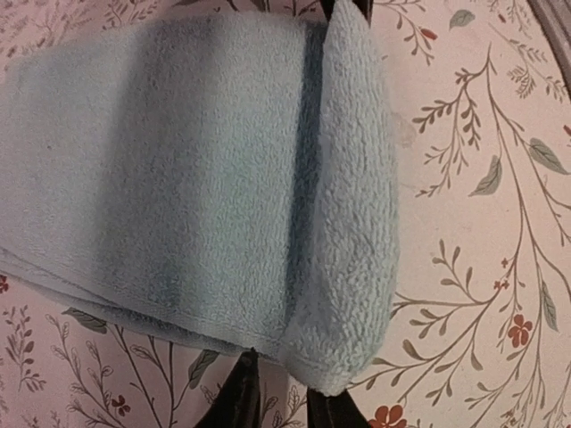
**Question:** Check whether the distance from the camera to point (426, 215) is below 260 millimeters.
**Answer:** yes

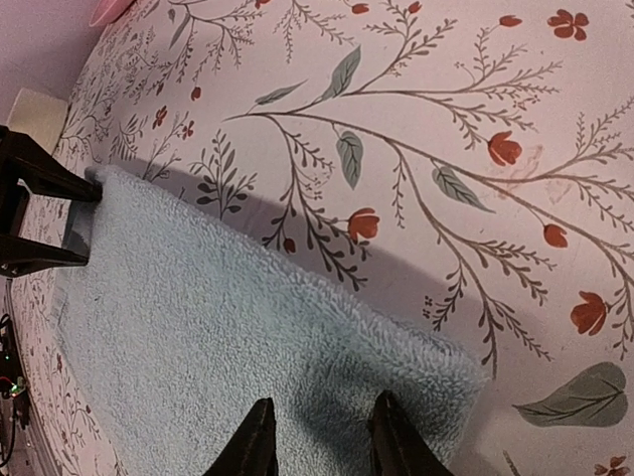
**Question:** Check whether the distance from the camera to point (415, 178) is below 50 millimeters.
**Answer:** no

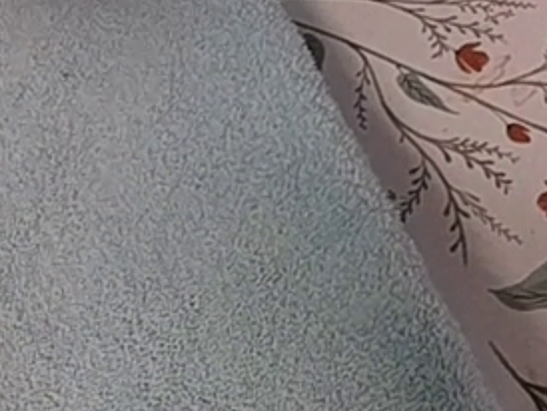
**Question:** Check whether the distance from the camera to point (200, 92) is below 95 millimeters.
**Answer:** no

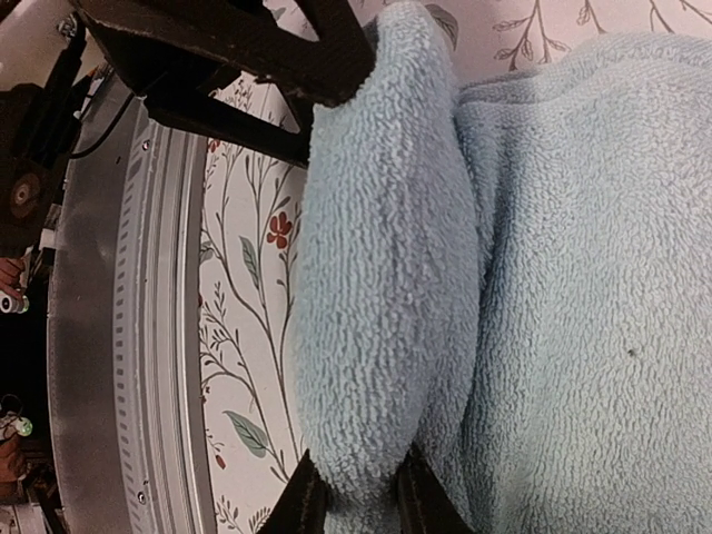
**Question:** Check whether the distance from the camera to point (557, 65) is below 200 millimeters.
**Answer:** yes

